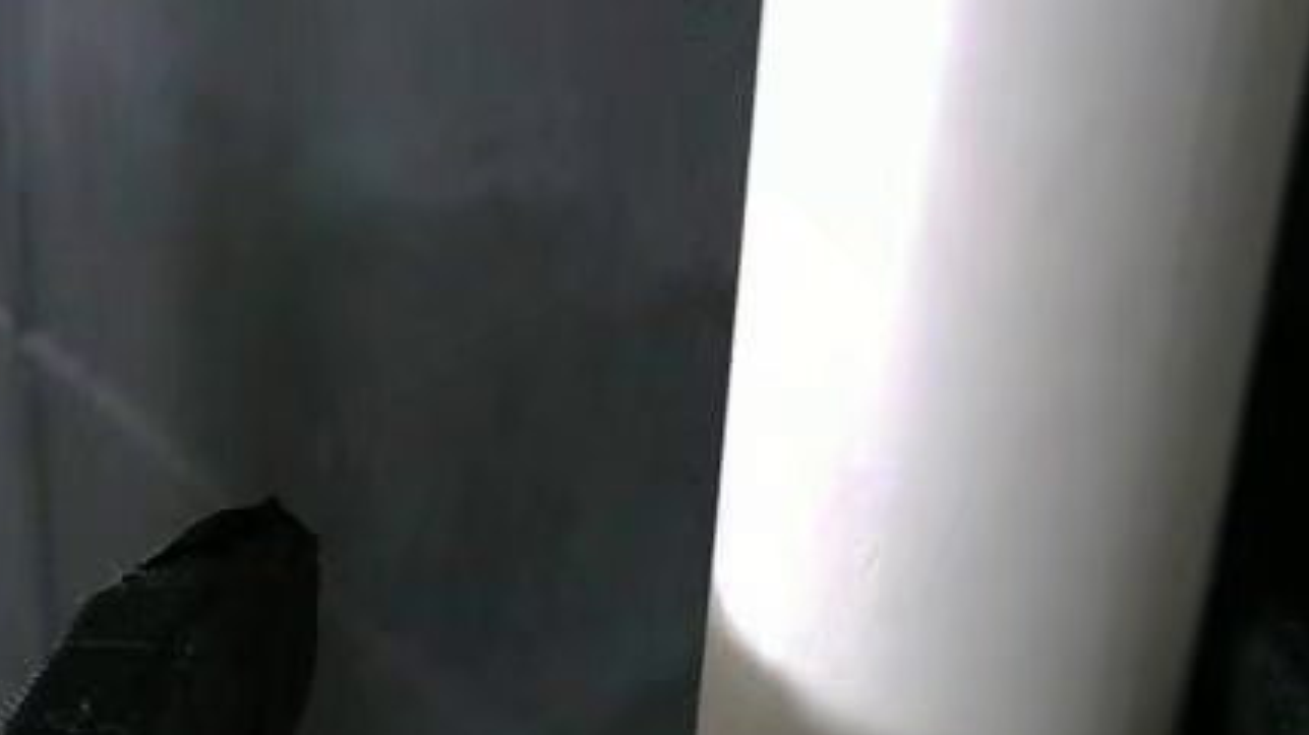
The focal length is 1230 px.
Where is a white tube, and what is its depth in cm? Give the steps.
Position in the image: (1051, 391)
Edge pixels: (730, 409), (1228, 455)
Span in pixels = √((1228 − 730)² + (455 − 409)²) = 500 px
Physical span ≈ 3.0 cm
Distance from the camera = focal length × physical span ÷ span in pixels = 1230 × 3.0 ÷ 500 = 7.4 cm
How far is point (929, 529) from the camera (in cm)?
7.1
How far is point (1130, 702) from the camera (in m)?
0.072
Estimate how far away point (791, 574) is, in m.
0.075
